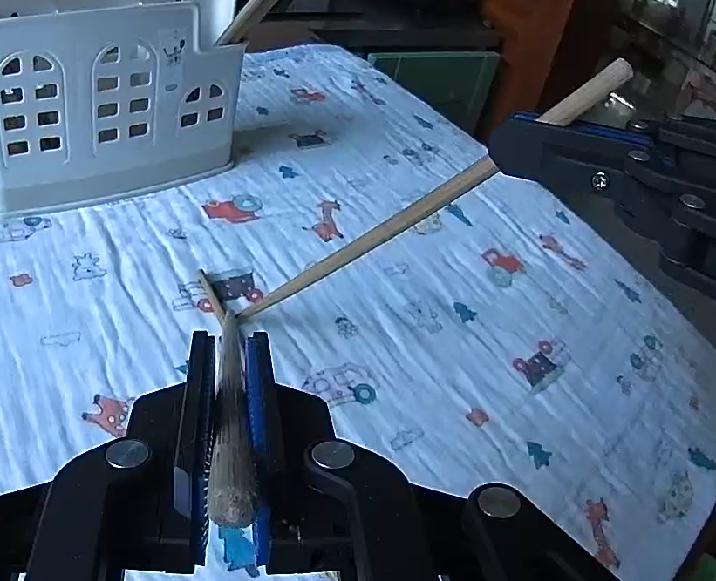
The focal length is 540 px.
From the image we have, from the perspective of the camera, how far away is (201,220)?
1.173 feet

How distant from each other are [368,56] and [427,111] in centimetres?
34.8

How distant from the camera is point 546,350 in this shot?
357mm

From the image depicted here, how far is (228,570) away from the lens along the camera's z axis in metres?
0.206

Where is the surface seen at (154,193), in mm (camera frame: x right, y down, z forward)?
(-148, -70, 369)

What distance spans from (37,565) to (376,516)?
0.044m

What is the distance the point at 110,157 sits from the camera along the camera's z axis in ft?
1.076

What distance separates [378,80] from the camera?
2.046ft

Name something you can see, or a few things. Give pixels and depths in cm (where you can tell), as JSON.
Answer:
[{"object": "white utensil holder", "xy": [96, 86], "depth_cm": 28.5}, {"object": "wooden chopstick", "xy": [231, 435]}]

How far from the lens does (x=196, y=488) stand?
0.243 ft

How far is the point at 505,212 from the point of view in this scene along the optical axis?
0.471 metres

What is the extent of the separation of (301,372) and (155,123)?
195 millimetres

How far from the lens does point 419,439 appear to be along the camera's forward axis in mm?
282

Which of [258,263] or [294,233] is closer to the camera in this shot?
[258,263]

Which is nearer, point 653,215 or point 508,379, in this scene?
point 653,215

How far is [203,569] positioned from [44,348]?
0.144 meters

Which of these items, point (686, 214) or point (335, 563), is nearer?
point (335, 563)

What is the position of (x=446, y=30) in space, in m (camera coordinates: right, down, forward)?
(0.202, -0.514, 0.995)
